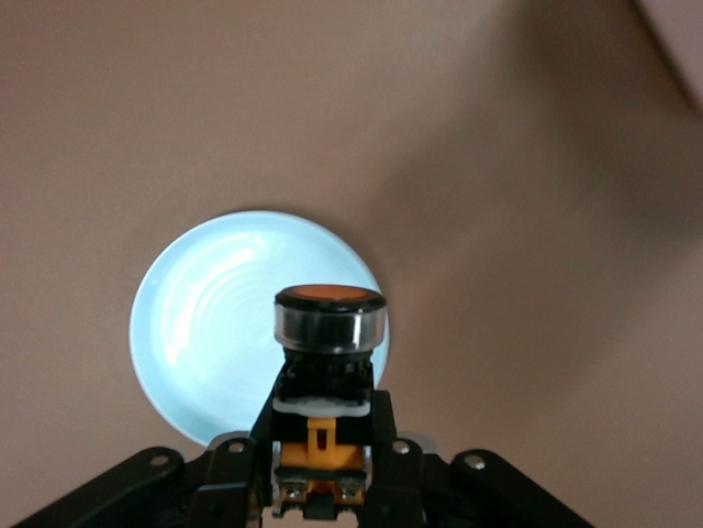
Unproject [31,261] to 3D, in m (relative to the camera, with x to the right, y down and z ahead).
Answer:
(-0.235, -0.005, 0.306)

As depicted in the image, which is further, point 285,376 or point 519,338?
point 519,338

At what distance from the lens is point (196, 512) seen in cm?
8.5

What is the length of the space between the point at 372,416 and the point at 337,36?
0.881 feet

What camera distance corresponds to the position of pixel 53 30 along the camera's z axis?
28.5 centimetres

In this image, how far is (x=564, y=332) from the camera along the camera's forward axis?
13.77 inches

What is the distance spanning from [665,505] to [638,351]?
0.152 m

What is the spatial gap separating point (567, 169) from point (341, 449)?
11.74 inches

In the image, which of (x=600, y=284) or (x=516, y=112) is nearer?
(x=516, y=112)

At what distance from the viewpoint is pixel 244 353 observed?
12.62 inches

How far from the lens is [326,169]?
1.029 feet

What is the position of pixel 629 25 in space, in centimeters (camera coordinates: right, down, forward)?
(20.6, -18.2, 31.6)

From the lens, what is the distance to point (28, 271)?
0.306 meters

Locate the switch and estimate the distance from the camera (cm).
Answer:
(327, 330), 12.0 cm

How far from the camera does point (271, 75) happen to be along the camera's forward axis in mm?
300

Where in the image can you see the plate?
(203, 330)

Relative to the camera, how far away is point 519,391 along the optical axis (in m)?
0.354

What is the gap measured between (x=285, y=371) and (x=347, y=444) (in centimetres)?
2.8

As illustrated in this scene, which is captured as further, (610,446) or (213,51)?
(610,446)
